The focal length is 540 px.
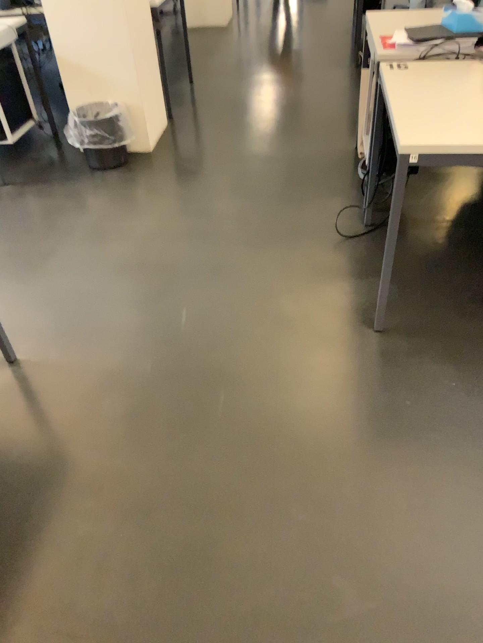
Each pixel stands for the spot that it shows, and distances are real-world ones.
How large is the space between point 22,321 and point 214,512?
3.95 feet

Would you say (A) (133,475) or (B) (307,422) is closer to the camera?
(A) (133,475)

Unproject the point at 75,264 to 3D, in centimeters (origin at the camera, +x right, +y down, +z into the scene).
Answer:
(-77, -24, 251)

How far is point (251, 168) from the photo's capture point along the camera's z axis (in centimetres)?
317

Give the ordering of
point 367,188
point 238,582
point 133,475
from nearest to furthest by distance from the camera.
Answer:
point 238,582
point 133,475
point 367,188

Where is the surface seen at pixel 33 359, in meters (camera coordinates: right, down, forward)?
(-0.78, 0.17, 2.04)

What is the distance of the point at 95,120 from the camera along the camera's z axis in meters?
3.18

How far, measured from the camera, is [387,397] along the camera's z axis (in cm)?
179

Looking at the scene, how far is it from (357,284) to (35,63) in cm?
265

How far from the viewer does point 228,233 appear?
8.65 feet

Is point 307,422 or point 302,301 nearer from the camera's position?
point 307,422

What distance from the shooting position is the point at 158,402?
184 cm

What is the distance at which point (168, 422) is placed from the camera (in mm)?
1771

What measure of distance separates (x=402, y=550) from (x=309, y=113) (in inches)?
123

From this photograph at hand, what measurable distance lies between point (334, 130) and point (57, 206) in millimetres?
1818

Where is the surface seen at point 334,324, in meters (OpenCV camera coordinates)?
(0.36, 0.04, 2.08)

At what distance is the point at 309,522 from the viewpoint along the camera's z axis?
1.47 meters

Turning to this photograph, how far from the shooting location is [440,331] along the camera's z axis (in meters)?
2.01

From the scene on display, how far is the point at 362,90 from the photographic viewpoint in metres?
2.41

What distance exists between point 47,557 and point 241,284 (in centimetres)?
129

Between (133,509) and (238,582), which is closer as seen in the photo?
(238,582)

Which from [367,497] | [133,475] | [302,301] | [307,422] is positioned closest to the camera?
[367,497]

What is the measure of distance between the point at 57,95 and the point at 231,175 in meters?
1.47
